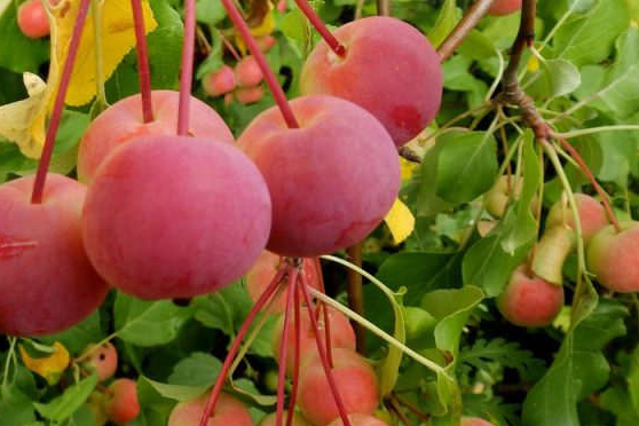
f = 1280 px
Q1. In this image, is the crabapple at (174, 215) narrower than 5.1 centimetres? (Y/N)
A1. Y

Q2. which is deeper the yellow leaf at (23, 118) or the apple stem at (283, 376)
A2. apple stem

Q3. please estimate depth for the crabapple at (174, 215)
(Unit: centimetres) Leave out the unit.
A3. 20.8

